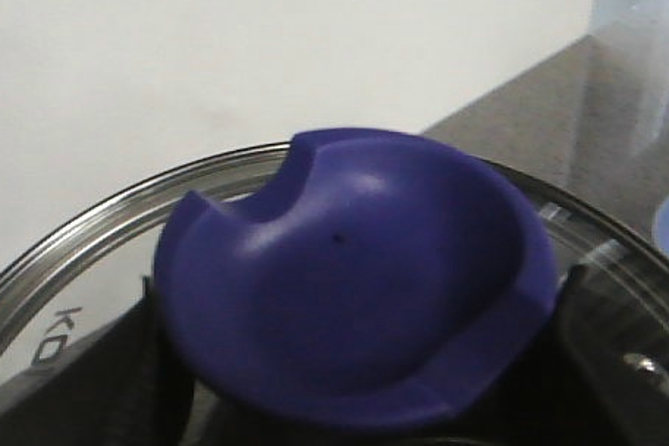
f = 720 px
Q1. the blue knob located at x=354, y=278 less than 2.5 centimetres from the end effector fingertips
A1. yes

